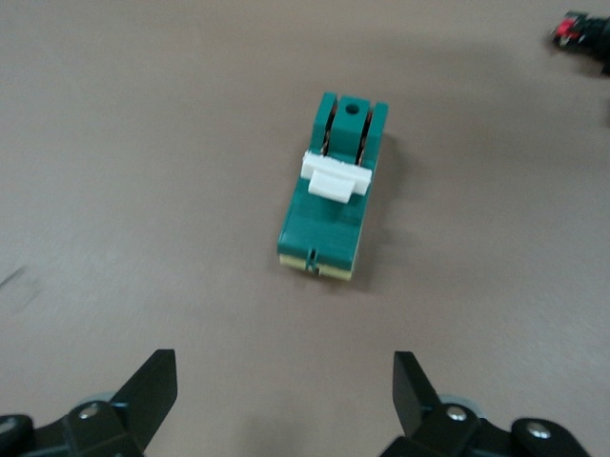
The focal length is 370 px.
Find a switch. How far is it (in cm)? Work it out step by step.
Pixel: (330, 205)
Opposite edges: (311, 272), (351, 97)
Size in the image = sqrt((351 - 311)**2 + (272 - 97)**2) = 180 px
Actual size ~ 10.9 cm
Depth = focal length * actual size / size in the image = 370 * 10.9 / 180 = 22.4 cm
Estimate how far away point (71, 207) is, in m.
0.248
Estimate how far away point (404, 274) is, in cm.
22.5
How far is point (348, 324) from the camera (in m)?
0.211
